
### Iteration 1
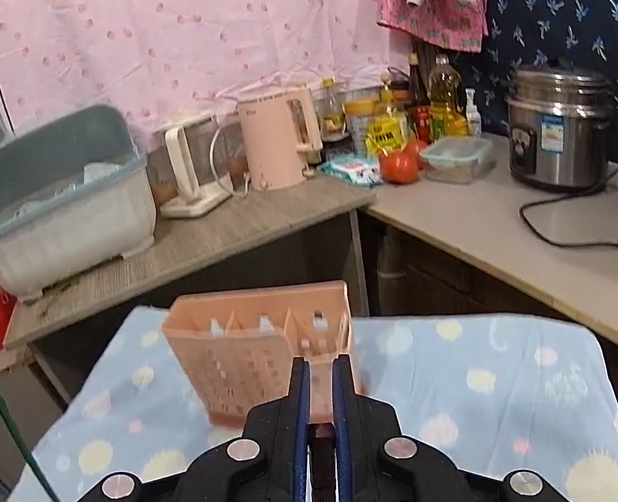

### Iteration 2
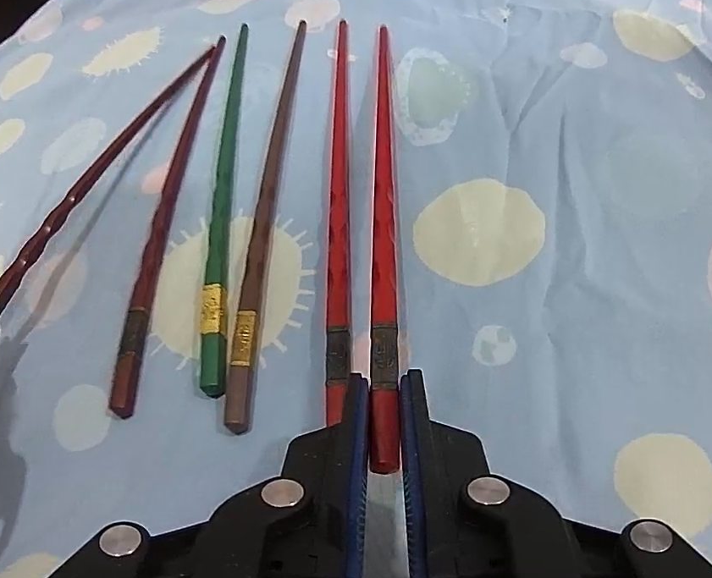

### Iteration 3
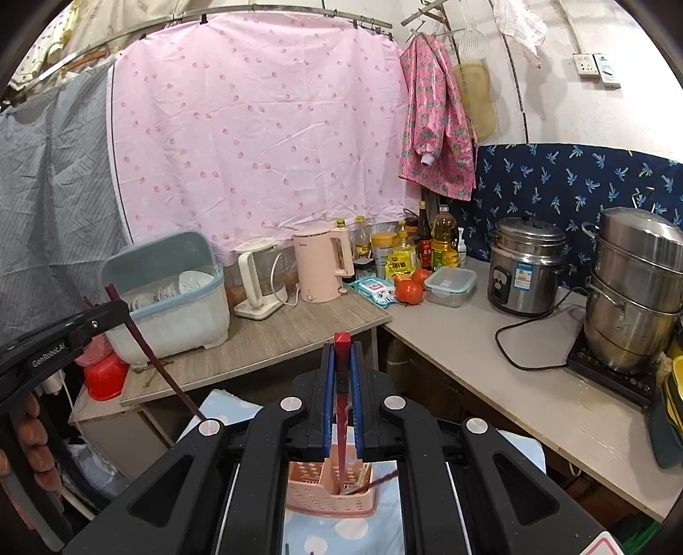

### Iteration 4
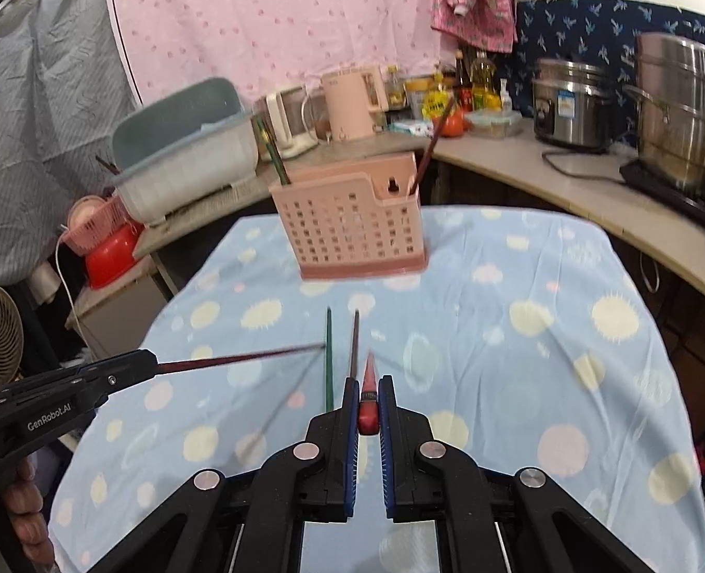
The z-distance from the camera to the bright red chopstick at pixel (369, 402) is 11.2 centimetres.
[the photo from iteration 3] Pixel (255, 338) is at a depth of 70.6 centimetres.
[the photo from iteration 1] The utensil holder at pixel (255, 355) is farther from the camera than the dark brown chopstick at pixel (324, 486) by 26.6 centimetres.
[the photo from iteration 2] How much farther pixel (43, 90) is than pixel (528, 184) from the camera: 12.5 centimetres.
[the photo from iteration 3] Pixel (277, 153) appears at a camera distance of 81.4 centimetres.
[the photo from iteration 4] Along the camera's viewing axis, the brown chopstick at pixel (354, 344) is 35.1 centimetres out.
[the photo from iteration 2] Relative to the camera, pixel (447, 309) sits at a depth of 16.7 centimetres.
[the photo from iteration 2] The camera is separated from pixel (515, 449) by 13.7 centimetres.
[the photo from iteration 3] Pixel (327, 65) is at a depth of 76.9 centimetres.
